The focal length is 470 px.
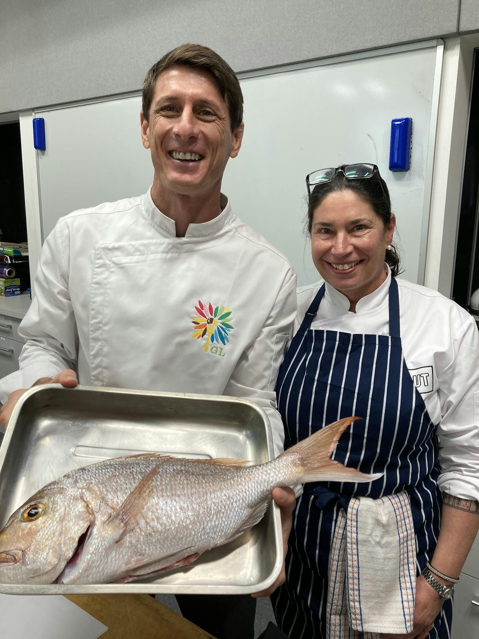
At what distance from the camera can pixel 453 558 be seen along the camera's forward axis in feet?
3.67

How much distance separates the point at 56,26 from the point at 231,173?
1540mm

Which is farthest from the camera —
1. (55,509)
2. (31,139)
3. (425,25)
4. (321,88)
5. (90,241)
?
(31,139)

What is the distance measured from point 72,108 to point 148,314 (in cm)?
215

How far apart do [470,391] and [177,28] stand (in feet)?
6.79

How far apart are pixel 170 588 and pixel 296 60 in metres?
1.91

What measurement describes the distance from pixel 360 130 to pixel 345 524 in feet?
4.60

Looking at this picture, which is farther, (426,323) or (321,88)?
(321,88)

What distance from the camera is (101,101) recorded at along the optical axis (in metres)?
2.58

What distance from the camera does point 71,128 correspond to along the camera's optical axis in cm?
276

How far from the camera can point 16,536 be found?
664 mm

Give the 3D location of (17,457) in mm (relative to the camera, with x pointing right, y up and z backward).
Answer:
(-395, -245, -831)

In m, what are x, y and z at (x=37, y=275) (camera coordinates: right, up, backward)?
(-0.52, 0.11, -1.20)

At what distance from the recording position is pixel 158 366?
1135 millimetres

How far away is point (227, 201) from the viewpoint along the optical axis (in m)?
1.22

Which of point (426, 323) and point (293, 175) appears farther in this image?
point (293, 175)

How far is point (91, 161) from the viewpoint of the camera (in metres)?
2.70

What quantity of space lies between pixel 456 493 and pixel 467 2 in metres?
1.48

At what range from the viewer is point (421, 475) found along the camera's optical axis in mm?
1143

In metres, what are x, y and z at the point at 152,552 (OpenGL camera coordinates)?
(-0.13, -0.35, -0.69)

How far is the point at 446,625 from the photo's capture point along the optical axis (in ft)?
3.92

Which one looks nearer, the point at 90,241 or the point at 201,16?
the point at 90,241

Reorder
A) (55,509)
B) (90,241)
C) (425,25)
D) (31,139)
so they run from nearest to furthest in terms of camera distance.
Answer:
(55,509), (90,241), (425,25), (31,139)
